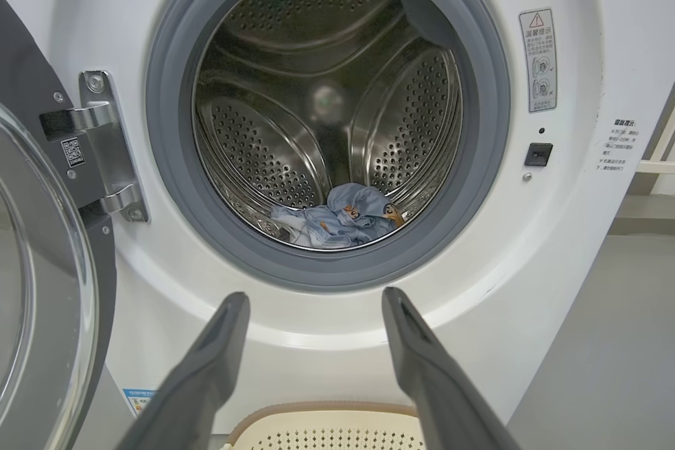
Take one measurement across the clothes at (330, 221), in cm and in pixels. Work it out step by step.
Actual span ≈ 15.2 cm
Edges: (289, 234), (391, 202)
Span in pixels = sqrt((391 - 289)^2 + (234 - 202)^2) = 107 px
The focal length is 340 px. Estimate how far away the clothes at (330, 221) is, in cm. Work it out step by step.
Distance = focal length * actual span / span in pixels = 340 * 15.2 / 107 = 48.3 cm
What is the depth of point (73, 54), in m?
0.257
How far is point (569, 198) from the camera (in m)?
0.313
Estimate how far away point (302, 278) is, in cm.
38.5
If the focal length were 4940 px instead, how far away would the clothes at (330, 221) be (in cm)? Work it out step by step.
Distance = focal length * actual span / span in pixels = 4940 * 15.2 / 107 = 701.8 cm
